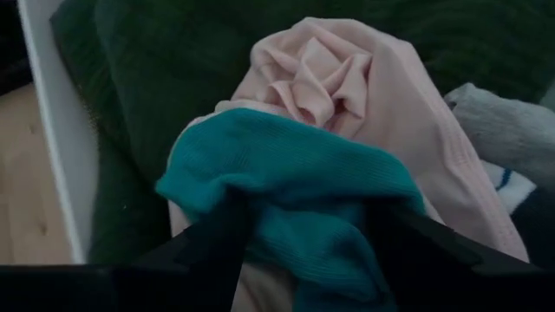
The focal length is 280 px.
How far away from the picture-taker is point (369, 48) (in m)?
0.124

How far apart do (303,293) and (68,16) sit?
210 mm

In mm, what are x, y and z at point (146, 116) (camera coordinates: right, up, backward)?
(-72, 22, -150)

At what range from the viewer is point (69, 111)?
154 millimetres

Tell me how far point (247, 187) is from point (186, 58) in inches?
3.88

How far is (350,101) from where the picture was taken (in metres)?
0.119

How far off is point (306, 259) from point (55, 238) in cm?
38.2

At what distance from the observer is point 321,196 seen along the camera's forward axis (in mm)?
95

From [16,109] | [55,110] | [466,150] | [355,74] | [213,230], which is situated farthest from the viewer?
[16,109]

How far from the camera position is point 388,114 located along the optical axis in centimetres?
11.2

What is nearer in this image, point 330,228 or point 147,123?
point 330,228

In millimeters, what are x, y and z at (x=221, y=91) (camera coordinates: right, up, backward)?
(-31, 36, -154)

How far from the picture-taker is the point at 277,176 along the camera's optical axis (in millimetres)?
93

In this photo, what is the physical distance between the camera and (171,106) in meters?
0.151

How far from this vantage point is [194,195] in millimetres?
97

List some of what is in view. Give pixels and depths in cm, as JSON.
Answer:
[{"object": "teal garment", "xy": [286, 185], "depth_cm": 9.4}, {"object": "pink garment", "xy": [347, 79], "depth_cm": 12.1}]

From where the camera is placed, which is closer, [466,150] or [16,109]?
[466,150]

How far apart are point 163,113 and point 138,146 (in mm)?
22
